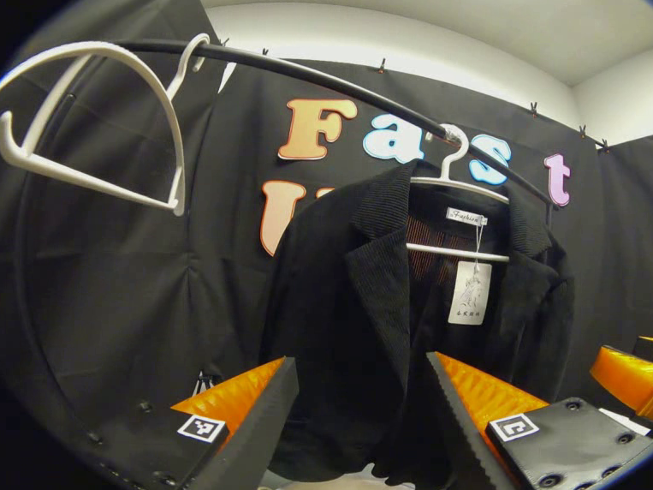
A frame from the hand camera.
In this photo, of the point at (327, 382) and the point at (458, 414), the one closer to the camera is the point at (458, 414).
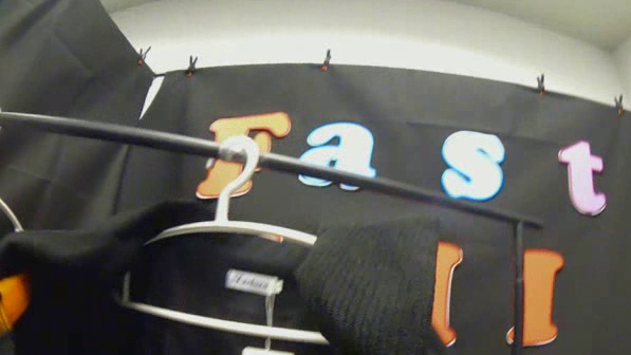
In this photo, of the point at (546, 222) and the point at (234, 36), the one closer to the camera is the point at (546, 222).
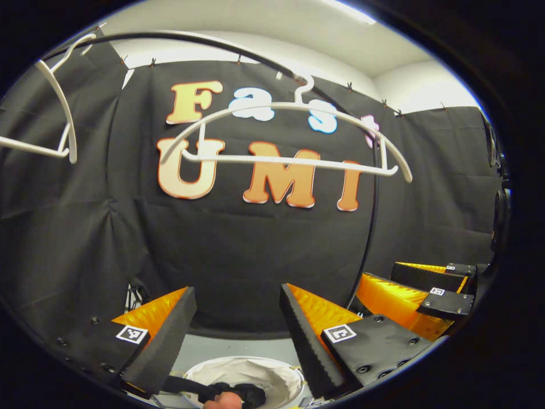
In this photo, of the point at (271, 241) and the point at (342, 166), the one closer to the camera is the point at (342, 166).
